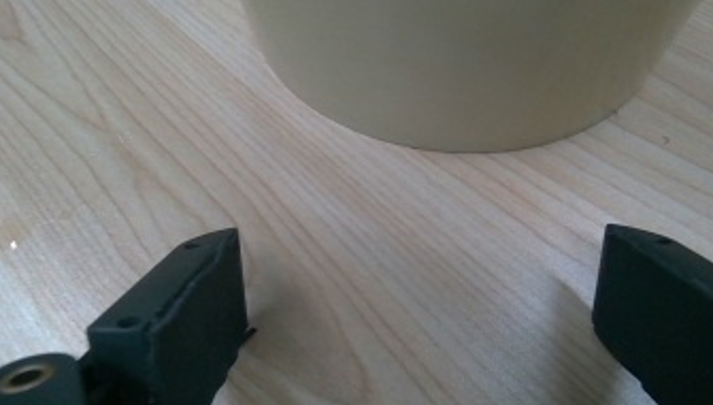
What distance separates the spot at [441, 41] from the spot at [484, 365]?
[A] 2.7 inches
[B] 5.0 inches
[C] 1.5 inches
A
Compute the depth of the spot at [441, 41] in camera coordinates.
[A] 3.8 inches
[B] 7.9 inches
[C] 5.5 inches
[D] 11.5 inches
A
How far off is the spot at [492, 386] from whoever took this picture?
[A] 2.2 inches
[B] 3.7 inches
B
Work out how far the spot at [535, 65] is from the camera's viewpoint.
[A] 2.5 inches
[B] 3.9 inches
B
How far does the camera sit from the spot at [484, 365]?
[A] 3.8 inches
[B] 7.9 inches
A
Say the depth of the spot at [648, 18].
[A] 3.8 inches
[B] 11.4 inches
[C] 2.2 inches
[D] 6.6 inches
A
